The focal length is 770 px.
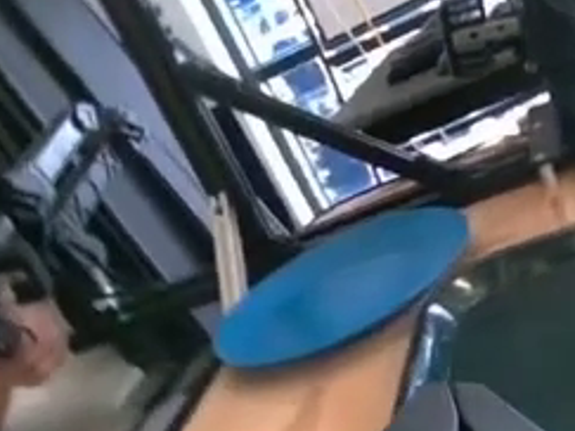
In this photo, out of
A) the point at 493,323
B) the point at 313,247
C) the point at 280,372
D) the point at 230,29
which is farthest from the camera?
the point at 230,29

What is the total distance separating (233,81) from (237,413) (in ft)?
1.23

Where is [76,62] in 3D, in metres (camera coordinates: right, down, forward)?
(-0.729, -0.529, 2.866)

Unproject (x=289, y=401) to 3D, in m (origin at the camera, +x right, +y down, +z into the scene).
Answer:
(0.003, 0.136, 0.555)

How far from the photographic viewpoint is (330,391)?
21.04 inches

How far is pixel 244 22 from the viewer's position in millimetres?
3531

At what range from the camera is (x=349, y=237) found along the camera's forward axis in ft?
2.57

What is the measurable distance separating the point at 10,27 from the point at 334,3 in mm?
1195

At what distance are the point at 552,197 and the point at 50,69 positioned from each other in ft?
7.94

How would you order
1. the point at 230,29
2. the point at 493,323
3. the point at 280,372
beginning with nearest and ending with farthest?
1. the point at 493,323
2. the point at 280,372
3. the point at 230,29

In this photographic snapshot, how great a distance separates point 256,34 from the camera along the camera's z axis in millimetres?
3530

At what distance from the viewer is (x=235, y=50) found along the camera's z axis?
360.9cm

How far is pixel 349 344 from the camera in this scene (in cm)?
59.2

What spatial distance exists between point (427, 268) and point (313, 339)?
11.2 centimetres

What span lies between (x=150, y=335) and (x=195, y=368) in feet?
0.78

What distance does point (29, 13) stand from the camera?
9.133 feet

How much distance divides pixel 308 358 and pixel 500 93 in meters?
0.65

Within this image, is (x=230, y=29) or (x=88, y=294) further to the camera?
(x=230, y=29)

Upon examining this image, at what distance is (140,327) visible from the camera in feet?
3.07

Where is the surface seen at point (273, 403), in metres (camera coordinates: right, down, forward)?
(-0.010, 0.140, 0.565)

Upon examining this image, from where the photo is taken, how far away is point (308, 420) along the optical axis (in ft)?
1.69

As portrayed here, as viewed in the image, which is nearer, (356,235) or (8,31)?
(356,235)

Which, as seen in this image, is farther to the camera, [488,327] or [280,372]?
[280,372]
